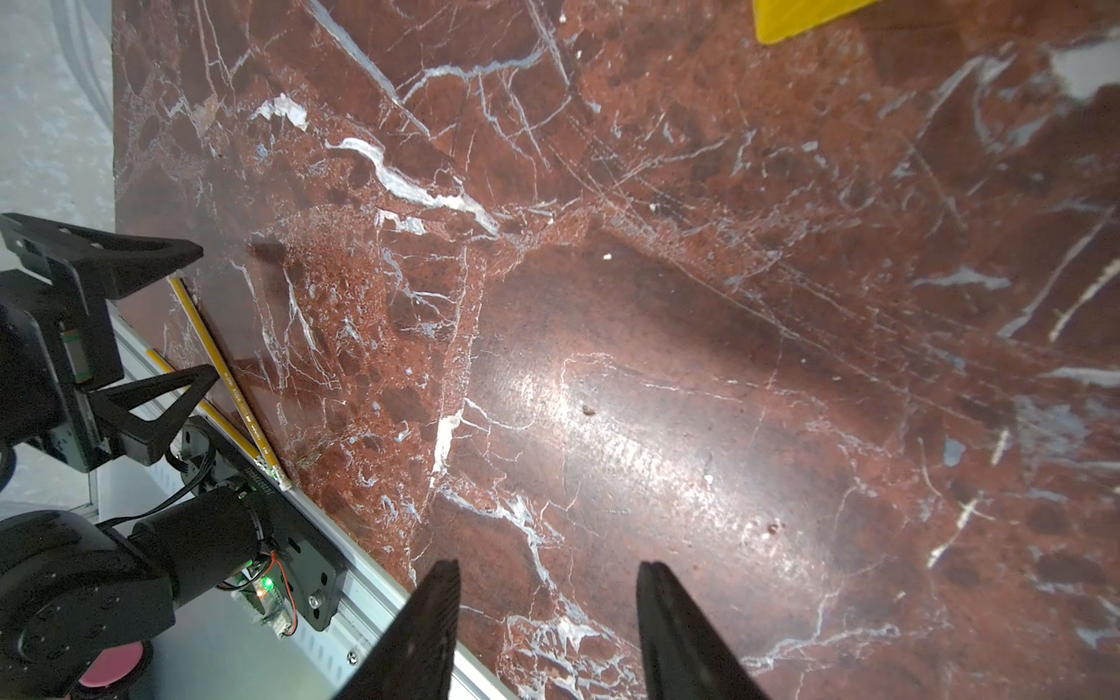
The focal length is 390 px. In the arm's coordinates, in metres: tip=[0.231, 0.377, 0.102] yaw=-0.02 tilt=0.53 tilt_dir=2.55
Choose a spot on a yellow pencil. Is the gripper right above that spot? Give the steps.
Yellow pencil: at (270, 460)
Where the gripper would land: (641, 437)
Error right in the image ≈ -0.279 m
Error up in the image ≈ -0.066 m
Image right, in the arm's axes = (cos(yaw), sin(yaw)) = (cos(-0.02), sin(-0.02)) = (1.000, -0.020)
Image up, in the arm's axes = (-sin(yaw), cos(yaw)) = (0.020, 1.000)
Move = error right × image right + error up × image up = -0.279 × (1.000, -0.020) + (-0.066) × (0.020, 1.000) = (-0.280, -0.060) m
New position = tip + move = (0.231, 0.377) + (-0.280, -0.060) = (-0.049, 0.317) m
Distance to move = √((-0.280)² + (-0.060)²) = 0.286 m
Lined up (within 0.02 m)? 0.286 ≥ 0.02, so no
